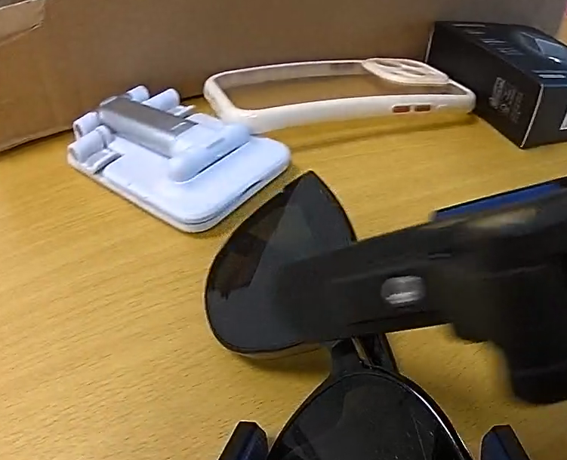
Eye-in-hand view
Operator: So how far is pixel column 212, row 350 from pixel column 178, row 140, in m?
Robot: 0.093
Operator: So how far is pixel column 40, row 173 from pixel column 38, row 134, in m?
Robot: 0.031
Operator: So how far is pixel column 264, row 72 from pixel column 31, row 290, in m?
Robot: 0.176
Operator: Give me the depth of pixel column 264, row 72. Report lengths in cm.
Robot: 26.7
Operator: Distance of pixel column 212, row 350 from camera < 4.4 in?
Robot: No
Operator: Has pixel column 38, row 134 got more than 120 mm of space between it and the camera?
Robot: Yes
